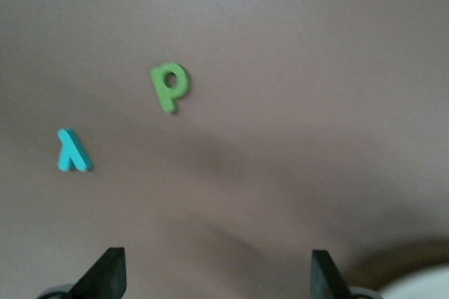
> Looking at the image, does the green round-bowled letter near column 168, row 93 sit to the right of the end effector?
No
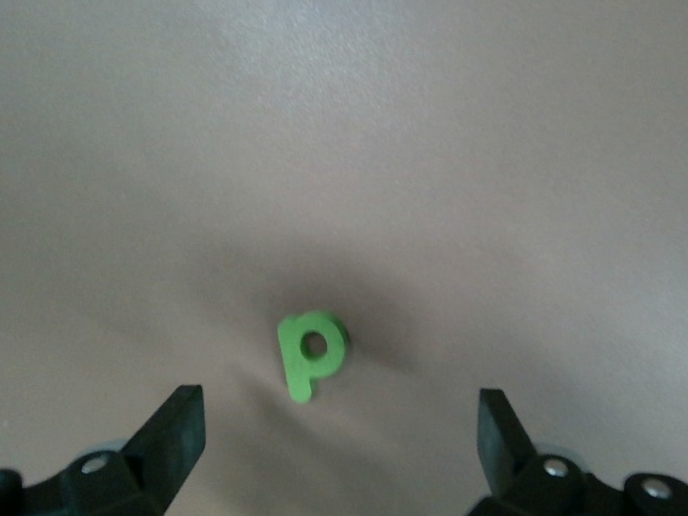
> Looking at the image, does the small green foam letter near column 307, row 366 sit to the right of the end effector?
No
